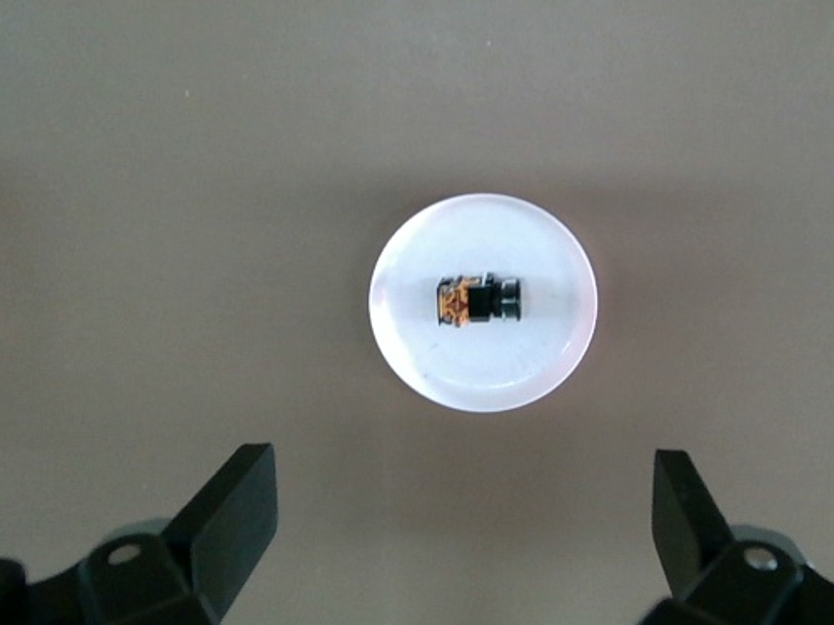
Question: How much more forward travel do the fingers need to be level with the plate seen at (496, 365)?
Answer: About 37.2 centimetres.

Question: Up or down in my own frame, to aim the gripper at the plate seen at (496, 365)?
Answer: Down.

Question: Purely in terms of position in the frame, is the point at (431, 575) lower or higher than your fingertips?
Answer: Lower.

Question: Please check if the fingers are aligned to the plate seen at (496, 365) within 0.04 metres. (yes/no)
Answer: no

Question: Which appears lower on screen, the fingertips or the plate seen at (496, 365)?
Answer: The fingertips.

